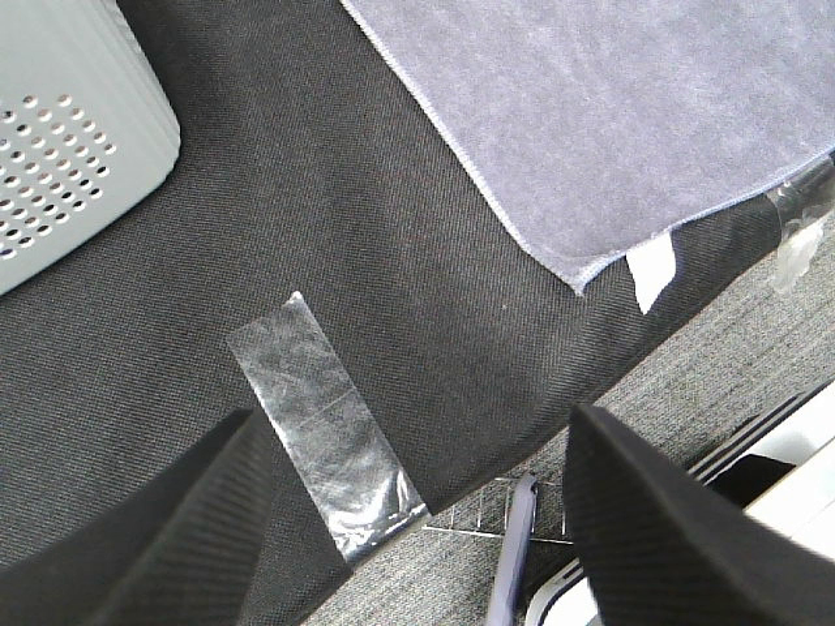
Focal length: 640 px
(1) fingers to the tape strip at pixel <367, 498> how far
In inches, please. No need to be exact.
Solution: Roughly 8 in.
